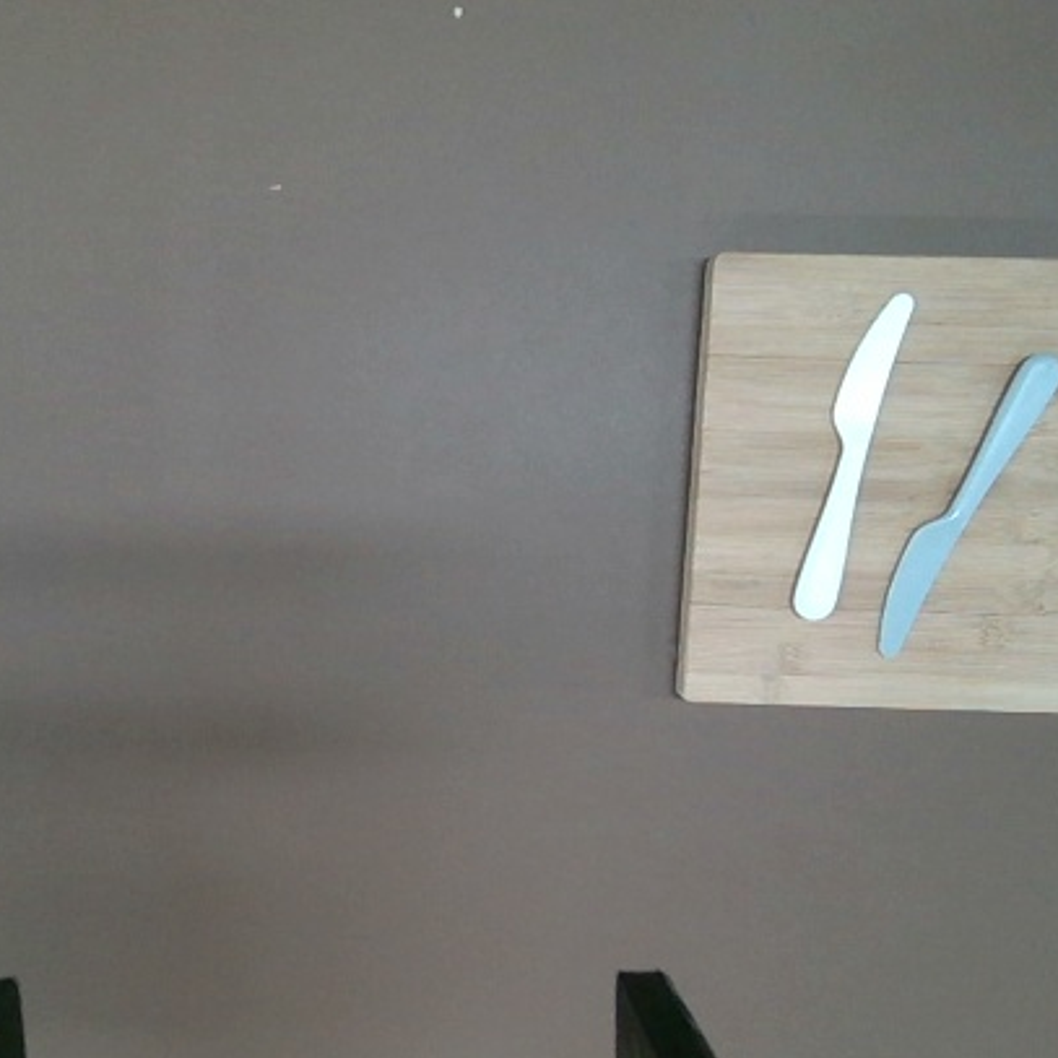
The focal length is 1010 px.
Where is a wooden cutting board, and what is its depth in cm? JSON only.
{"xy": [1035, 622], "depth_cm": 54.4}
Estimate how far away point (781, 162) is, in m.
0.518
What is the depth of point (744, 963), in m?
0.591
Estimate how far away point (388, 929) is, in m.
0.595
